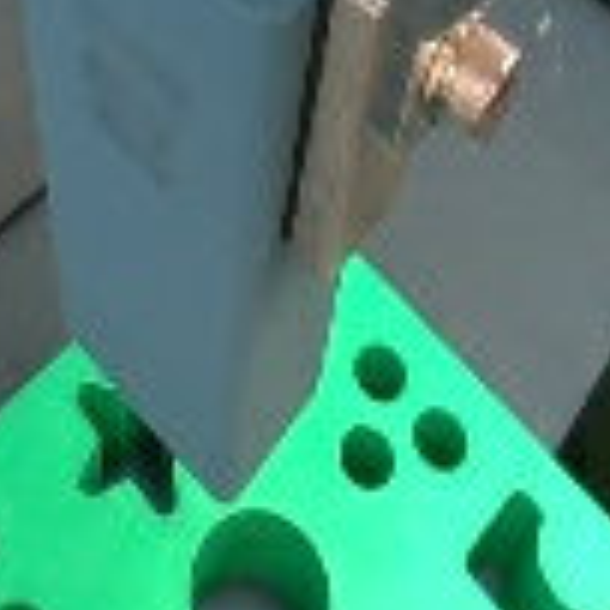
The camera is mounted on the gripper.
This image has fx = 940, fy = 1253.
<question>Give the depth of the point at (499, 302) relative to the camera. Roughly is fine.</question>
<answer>about 0.50 metres</answer>
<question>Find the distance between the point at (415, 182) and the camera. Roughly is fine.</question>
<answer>about 0.52 metres</answer>
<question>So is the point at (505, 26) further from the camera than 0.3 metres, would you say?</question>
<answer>yes</answer>
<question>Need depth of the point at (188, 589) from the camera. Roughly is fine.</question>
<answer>about 0.35 metres</answer>
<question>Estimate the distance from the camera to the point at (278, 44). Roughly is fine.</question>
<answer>about 0.11 metres</answer>
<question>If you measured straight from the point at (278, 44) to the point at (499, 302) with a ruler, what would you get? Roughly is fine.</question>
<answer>about 0.40 metres</answer>
